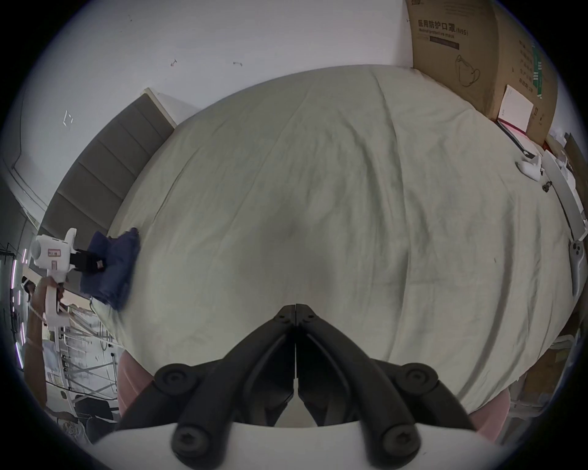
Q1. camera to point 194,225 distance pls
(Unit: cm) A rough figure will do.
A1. about 26cm

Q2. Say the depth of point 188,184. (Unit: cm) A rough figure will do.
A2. about 33cm

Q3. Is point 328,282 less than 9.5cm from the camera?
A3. no

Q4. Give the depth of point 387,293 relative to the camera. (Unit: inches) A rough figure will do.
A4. about 6in

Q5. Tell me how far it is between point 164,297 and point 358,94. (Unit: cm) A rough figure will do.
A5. about 61cm

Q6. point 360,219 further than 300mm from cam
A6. no

